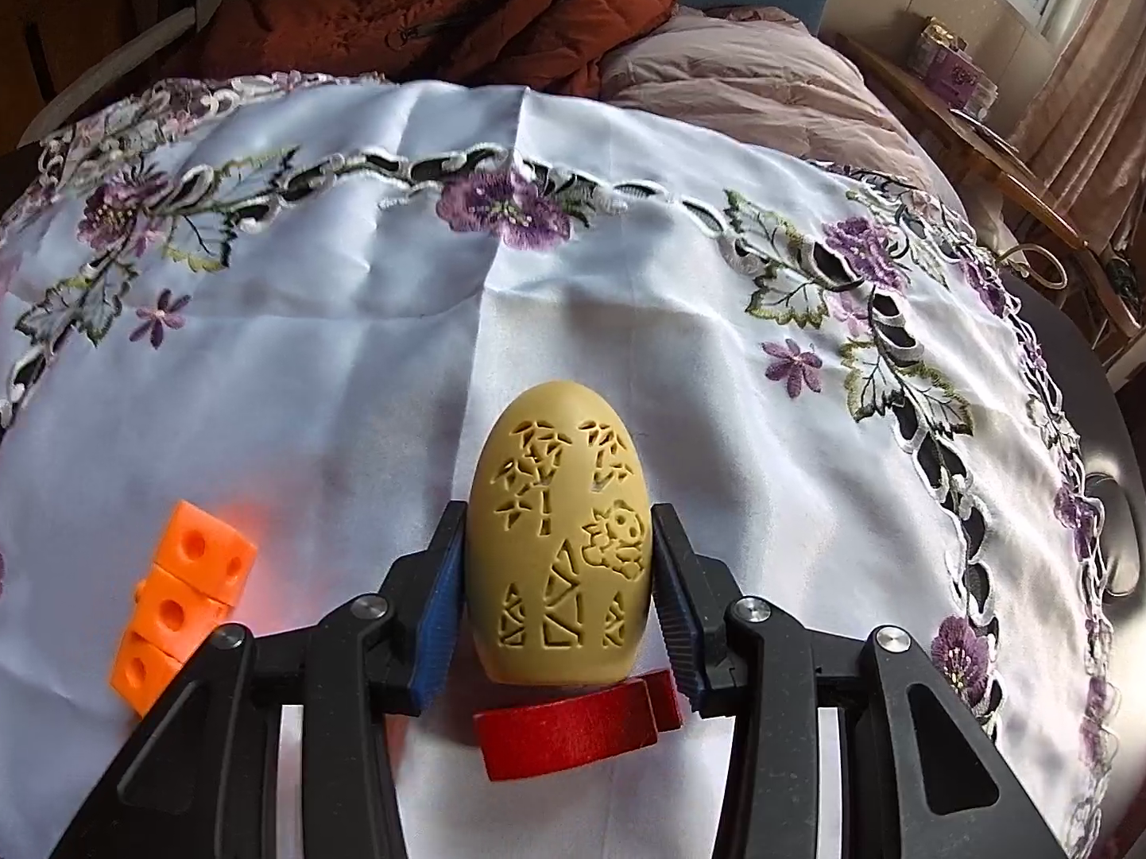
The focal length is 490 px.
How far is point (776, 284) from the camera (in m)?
0.205
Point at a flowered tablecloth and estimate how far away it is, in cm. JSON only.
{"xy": [324, 388], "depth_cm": 14.3}
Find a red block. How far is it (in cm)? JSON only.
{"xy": [571, 725], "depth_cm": 8.1}
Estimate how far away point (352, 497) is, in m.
0.127
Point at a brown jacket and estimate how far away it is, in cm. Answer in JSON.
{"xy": [443, 14], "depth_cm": 39.9}
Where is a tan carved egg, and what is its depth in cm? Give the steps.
Pixel: (559, 507)
Opposite edges: (466, 531), (651, 536)
Size in pixels = sqrt((651 - 466)^2 + (536 - 531)^2) = 185 px
True size ≈ 3.9 cm
Depth = focal length * true size / size in pixels = 490 * 3.9 / 185 = 10.3 cm
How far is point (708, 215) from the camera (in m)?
0.227
